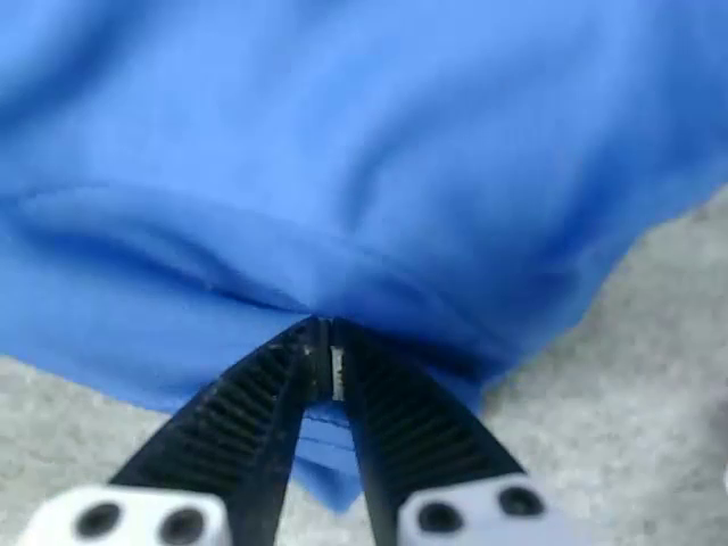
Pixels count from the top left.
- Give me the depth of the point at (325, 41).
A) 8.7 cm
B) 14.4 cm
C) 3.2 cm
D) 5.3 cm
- A
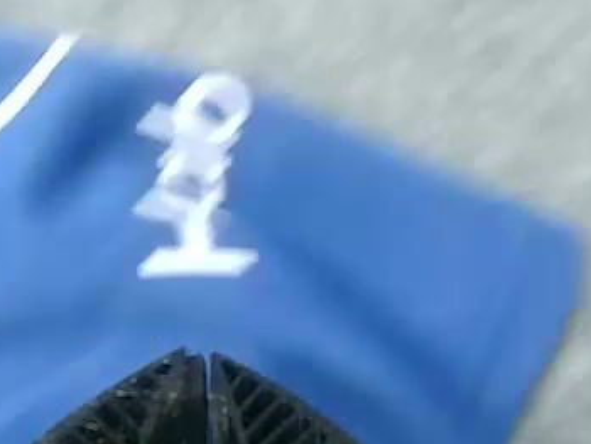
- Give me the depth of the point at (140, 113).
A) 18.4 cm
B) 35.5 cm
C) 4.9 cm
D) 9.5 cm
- A
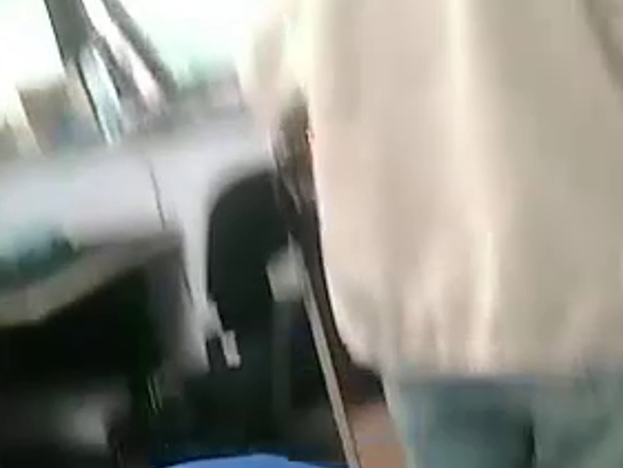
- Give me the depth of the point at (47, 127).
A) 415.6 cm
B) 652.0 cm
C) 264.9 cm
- C
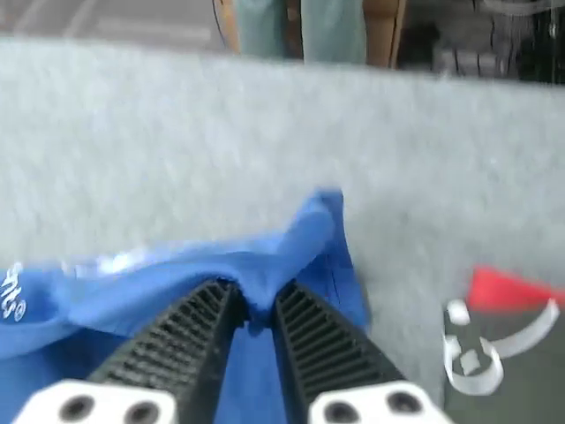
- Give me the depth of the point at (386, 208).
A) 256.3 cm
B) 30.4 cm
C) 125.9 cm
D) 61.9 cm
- B
